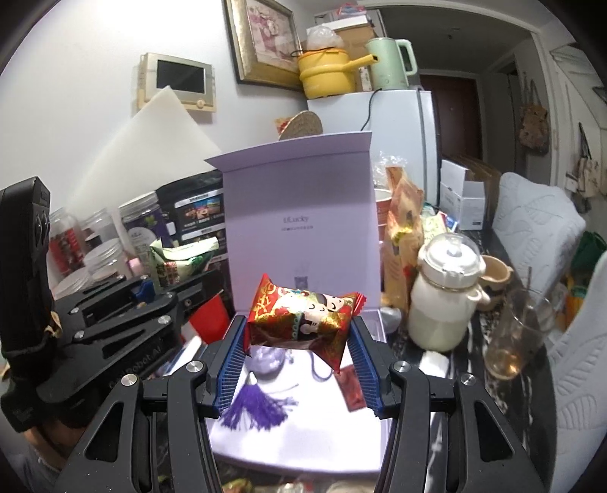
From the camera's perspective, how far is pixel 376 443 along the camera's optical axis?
19.2 centimetres

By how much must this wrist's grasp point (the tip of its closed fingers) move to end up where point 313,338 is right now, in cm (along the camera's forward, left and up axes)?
(-2.4, -0.6, 0.0)

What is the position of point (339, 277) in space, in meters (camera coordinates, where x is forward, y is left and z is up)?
(0.318, -0.056, -0.026)

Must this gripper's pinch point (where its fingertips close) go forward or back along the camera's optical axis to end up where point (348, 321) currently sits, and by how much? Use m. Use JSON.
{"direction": "back", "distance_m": 0.022}

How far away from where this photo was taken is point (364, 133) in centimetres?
24.2

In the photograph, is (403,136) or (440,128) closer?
(403,136)

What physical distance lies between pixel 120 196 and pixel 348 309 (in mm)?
444

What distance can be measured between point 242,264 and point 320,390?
213mm

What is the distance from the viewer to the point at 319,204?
31.2cm

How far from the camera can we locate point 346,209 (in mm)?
305

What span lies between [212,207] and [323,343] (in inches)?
11.97

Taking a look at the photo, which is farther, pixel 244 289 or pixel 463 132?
pixel 463 132

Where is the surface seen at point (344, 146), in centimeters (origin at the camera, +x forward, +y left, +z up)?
(27.9, -6.0, 14.8)

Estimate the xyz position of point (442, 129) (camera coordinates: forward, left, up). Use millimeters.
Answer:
(2598, -2135, 1932)

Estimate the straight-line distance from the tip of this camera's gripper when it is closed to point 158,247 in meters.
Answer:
0.102

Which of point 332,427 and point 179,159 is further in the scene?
point 179,159

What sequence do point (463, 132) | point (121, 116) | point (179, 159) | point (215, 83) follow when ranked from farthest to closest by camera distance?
point (463, 132) > point (215, 83) > point (179, 159) > point (121, 116)

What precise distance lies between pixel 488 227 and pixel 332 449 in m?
0.766

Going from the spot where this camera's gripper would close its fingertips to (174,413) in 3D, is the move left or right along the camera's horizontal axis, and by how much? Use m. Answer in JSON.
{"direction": "left", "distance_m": 0.038}

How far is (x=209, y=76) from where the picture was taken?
0.451m

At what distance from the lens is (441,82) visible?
2.181 meters

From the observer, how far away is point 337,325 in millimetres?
103

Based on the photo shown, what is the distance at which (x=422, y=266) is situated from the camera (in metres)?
0.268

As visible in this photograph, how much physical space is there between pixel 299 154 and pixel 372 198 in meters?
0.116

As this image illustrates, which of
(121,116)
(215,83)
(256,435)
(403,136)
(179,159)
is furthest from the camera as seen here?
(403,136)

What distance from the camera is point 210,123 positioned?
1.725 ft

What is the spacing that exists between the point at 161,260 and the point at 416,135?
0.914 meters
